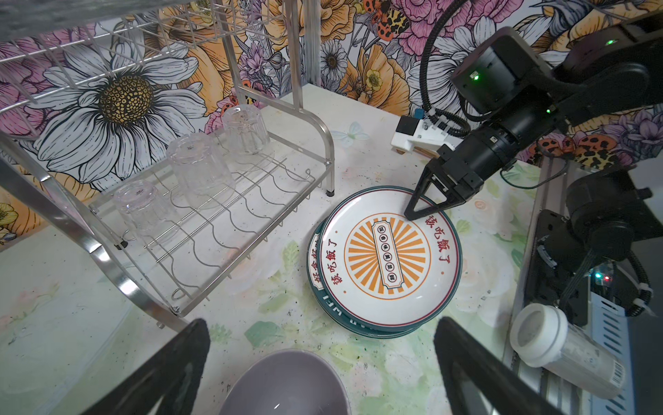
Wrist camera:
| the dish rack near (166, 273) horizontal offset from tool tip | left 246mm |
| the dish rack depth | 372mm |
